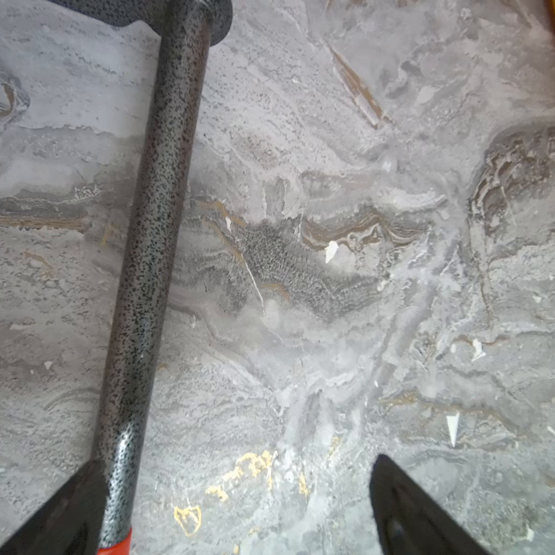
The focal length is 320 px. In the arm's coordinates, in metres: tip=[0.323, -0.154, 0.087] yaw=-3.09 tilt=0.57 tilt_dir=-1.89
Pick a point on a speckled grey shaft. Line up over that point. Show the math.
Speckled grey shaft: pixel (174, 99)
Spot straight below the gripper: (207, 401)
Error right in the image ~ -0.018 m
Error up in the image ~ 0.129 m
Image right, in the arm's axes = (cos(yaw), sin(yaw)) = (cos(-3.09), sin(-3.09)) = (-0.999, -0.052)
Image up, in the arm's axes = (-sin(yaw), cos(yaw)) = (0.052, -0.999)
Move = error right * image right + error up * image up = -0.018 * (-0.999, -0.052) + 0.129 * (0.052, -0.999) = (0.025, -0.128) m
Target = tip + move = (0.323, -0.154) + (0.025, -0.128) = (0.348, -0.282) m
Length of the move = sqrt(0.025**2 + (-0.128)**2) = 0.130 m
Lined up before the move (within 0.02 m)? 0.130 >= 0.02, so no
